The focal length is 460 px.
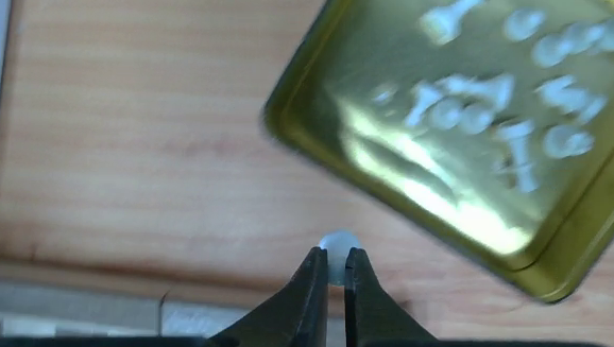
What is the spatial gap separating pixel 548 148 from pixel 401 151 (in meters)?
0.081

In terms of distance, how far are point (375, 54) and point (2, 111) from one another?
0.705ft

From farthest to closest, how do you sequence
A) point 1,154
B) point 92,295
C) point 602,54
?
point 1,154 > point 92,295 > point 602,54

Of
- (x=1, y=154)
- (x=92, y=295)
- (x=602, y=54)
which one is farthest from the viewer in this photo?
(x=1, y=154)

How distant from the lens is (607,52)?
0.228 meters

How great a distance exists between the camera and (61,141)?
0.922ft

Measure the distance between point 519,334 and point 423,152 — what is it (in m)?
0.129

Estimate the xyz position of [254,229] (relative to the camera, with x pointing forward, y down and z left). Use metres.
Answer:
(0.274, 0.034, 0.030)

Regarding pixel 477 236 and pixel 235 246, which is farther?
pixel 235 246

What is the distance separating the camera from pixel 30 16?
0.273 metres

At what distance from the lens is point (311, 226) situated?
10.60 inches

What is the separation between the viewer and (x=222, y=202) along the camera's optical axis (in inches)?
10.78

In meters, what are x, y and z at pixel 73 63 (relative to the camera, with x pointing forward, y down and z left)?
(0.274, -0.061, 0.129)

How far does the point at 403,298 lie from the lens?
0.268 m

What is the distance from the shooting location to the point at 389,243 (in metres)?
0.265

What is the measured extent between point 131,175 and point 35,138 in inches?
2.30

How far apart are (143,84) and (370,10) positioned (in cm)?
13.2

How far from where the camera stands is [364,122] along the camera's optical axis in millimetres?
254

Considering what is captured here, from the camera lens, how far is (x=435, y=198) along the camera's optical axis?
0.253m

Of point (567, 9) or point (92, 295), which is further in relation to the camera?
point (92, 295)

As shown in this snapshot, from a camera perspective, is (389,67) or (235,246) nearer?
(389,67)

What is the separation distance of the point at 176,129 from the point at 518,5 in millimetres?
199

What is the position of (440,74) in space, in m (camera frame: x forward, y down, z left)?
(0.244, -0.053, -0.073)
